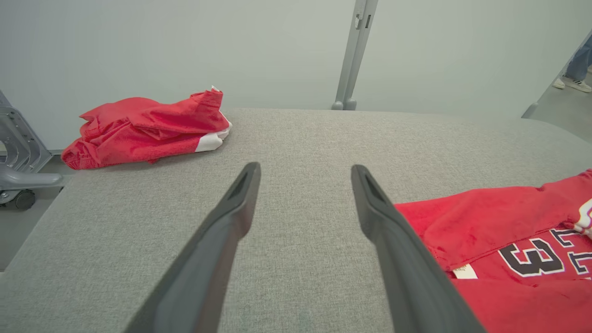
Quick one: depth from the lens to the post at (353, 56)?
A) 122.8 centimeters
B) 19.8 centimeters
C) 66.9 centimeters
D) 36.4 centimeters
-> C) 66.9 centimeters
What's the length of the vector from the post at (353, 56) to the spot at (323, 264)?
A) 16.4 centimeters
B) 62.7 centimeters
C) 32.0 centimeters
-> B) 62.7 centimeters
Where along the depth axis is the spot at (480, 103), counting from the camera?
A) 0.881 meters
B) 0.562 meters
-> A) 0.881 meters
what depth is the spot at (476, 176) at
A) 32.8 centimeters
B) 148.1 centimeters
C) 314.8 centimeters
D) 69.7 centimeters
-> A) 32.8 centimeters
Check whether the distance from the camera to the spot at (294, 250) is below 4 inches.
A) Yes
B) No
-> B) No
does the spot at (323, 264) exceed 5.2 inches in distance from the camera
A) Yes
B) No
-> A) Yes
